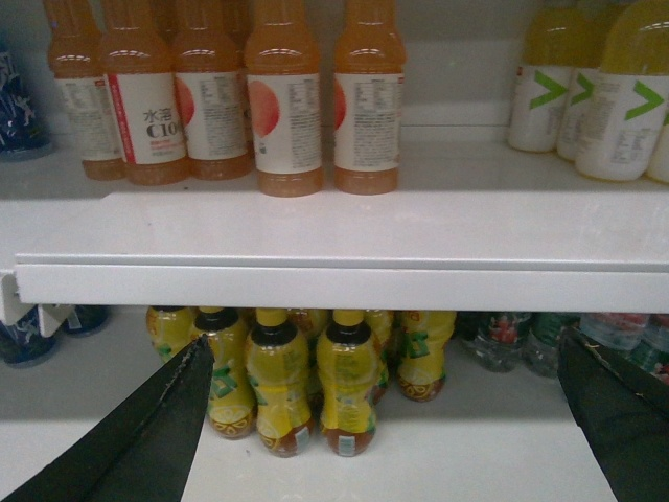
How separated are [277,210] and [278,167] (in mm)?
42

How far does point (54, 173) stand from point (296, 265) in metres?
0.375

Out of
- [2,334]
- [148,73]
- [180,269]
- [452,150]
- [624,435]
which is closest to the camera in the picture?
[624,435]

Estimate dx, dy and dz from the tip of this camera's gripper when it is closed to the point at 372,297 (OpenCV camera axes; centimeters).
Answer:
(1.2, 0.3, 19.0)

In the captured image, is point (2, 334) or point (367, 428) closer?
point (367, 428)

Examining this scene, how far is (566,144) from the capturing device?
48.6cm

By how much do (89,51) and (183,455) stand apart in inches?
17.96

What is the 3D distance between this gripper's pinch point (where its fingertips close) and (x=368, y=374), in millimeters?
340

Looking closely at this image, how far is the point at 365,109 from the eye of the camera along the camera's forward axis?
14.09 inches

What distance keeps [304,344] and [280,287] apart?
163 mm

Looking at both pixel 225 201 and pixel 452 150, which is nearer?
pixel 225 201

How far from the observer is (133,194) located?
400 mm

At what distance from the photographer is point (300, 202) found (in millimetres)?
381

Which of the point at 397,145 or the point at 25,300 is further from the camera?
the point at 397,145

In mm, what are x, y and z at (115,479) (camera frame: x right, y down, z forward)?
(-34, 33, 64)

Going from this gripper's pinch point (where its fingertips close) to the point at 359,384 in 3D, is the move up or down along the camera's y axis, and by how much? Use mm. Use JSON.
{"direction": "down", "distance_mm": 103}

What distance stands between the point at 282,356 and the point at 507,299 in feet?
0.734

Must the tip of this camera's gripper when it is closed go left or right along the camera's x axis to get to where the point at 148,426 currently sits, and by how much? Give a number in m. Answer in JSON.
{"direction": "left", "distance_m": 0.042}

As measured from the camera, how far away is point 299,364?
0.429m

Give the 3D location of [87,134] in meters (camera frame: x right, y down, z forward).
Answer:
(-0.264, -0.131, 0.433)

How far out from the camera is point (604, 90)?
1.294ft

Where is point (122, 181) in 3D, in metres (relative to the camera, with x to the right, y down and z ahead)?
(-0.237, -0.086, 0.453)

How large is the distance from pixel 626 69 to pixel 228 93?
0.367 m

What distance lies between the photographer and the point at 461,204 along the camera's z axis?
0.376 m

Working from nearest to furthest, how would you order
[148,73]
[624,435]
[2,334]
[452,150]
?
[624,435] → [148,73] → [452,150] → [2,334]

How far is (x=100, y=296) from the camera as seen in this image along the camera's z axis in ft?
0.962

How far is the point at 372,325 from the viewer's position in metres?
0.485
